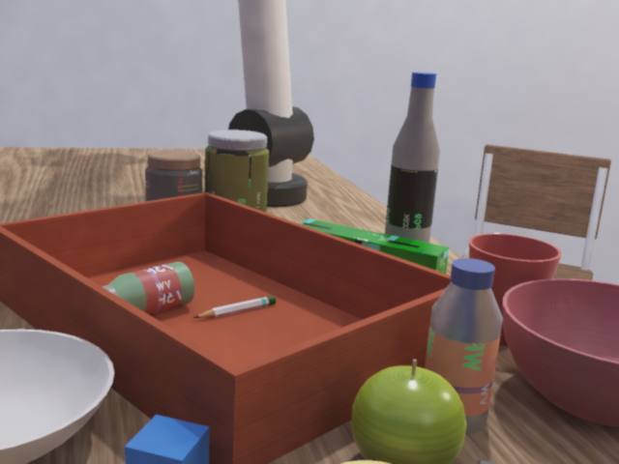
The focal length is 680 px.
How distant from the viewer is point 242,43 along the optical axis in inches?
42.05

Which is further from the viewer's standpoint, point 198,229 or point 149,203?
point 198,229

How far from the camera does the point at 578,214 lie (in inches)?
93.03

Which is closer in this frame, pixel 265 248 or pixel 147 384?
pixel 147 384

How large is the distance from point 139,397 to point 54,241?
0.274 meters

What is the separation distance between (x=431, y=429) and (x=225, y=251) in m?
0.455

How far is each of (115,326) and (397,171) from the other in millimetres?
455

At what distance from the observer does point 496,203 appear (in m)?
2.471

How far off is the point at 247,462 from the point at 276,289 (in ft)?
1.037

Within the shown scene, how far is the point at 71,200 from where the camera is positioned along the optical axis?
105.2cm

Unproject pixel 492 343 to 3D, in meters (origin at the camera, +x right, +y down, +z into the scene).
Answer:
(0.129, 0.079, 0.483)

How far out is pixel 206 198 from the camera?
0.832 metres

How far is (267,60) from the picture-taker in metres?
1.052

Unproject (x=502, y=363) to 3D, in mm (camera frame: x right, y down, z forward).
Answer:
(172, 118, 610)

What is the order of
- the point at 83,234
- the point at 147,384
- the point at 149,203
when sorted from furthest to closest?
the point at 149,203
the point at 83,234
the point at 147,384

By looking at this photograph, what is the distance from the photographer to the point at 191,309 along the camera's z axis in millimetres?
676

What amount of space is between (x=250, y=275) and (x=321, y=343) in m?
0.325

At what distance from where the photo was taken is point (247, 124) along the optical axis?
106.8 centimetres

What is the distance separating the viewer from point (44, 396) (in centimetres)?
50.0

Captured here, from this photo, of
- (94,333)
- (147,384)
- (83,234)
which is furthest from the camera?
(83,234)

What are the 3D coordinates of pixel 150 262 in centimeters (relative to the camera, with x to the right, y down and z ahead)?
(-18.6, 3.6, 79.9)

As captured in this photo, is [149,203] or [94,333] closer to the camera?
[94,333]

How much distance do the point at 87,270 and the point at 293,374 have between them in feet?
1.242
